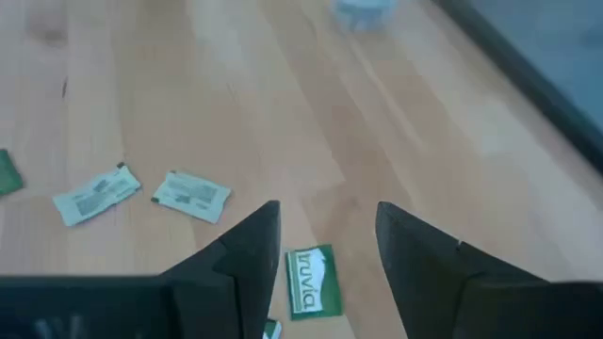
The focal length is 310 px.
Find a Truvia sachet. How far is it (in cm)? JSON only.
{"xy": [309, 279], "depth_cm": 23.4}
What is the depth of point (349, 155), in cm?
29.4
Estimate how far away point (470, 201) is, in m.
0.28
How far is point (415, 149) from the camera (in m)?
0.30
